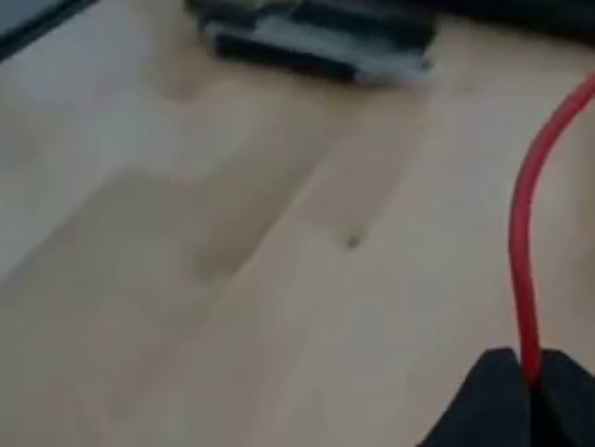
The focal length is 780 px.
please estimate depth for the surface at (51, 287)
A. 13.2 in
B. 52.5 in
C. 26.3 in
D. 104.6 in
A
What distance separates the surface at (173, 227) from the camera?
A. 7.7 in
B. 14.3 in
B
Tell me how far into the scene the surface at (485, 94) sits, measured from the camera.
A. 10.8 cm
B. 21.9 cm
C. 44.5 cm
C
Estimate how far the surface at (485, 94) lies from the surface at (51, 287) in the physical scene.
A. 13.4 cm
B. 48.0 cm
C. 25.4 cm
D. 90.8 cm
C
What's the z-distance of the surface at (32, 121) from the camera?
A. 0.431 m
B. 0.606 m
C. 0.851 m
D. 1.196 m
A
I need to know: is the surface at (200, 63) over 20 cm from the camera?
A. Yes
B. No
A
